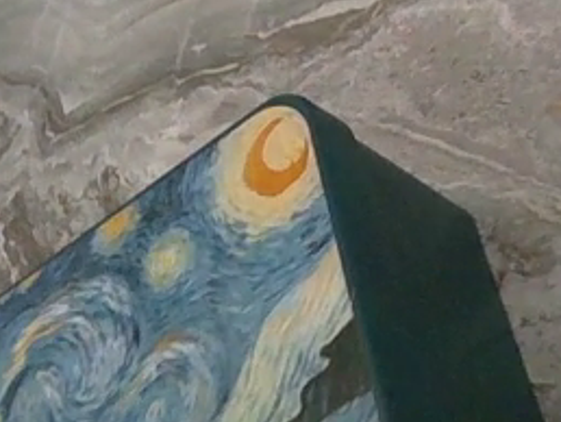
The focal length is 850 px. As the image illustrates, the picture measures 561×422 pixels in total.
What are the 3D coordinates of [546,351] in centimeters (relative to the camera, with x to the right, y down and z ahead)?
(6.9, 3.7, 21.6)

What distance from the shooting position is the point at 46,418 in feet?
0.726

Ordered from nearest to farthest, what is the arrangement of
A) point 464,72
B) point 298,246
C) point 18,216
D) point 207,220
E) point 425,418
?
1. point 425,418
2. point 298,246
3. point 207,220
4. point 464,72
5. point 18,216

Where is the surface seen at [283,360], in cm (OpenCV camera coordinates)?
(0.1, 3.0, 17.6)

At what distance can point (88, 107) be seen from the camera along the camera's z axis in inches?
16.32

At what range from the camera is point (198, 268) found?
0.663 feet

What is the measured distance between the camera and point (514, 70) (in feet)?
0.827

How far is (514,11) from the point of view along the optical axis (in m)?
0.259

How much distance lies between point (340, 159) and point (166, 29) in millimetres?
222

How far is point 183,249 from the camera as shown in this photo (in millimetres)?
208

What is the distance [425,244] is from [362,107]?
9.5 cm

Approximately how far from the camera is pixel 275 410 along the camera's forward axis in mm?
173

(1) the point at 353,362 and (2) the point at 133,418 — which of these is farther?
(2) the point at 133,418

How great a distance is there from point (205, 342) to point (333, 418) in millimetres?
41

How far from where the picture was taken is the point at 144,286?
21.3 centimetres

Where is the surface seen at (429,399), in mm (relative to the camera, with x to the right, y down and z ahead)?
(30, 37, 169)

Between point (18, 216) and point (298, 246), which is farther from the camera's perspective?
point (18, 216)

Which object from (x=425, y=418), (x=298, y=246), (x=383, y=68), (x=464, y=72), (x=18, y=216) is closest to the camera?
(x=425, y=418)

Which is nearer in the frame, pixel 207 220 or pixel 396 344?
pixel 396 344

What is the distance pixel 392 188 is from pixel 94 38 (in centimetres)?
26.6

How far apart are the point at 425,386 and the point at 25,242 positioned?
0.278 metres

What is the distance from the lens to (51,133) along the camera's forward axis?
429 millimetres

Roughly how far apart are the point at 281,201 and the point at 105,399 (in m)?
0.063
